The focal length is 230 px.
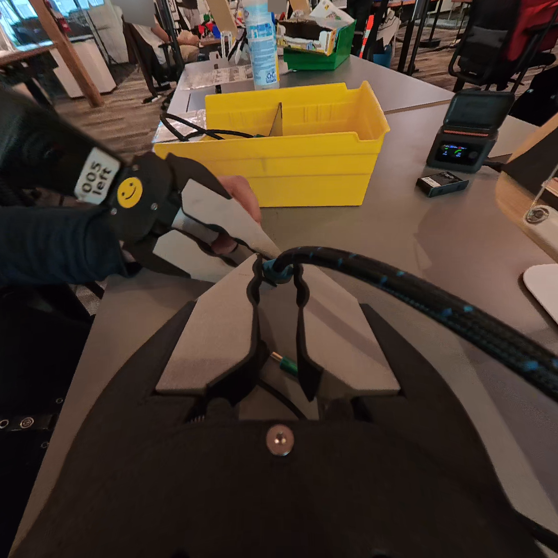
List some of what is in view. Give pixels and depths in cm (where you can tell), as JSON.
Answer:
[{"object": "black braided cable", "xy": [423, 299]}, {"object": "small black box", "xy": [441, 182], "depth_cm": 33.9}, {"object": "yellow bin", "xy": [271, 169], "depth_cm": 29.2}, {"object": "grey table", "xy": [392, 229], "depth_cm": 30.4}, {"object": "lit screen", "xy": [462, 148], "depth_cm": 34.9}]

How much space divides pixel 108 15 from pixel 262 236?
24.116ft

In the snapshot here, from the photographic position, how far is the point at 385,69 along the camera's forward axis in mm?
796

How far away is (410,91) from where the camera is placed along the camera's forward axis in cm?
63.7

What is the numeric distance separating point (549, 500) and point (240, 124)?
0.54 metres

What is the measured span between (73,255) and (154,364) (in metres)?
0.30

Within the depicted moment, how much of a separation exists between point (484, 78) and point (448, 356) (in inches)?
99.10

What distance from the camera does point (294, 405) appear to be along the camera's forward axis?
0.596 ft

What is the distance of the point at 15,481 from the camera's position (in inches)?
8.78

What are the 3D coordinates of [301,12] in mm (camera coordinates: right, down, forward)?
(104, -1251, 1099)

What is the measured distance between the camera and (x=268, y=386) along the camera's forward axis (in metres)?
0.19

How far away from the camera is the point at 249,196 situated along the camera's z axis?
214 millimetres

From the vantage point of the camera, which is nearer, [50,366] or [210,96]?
[50,366]

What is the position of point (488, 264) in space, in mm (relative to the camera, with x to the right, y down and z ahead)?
(228, -16, 256)

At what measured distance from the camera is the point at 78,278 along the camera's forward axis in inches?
11.78

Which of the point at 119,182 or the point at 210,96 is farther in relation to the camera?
the point at 210,96

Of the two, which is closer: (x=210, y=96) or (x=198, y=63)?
(x=210, y=96)

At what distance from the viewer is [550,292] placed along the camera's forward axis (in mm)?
223
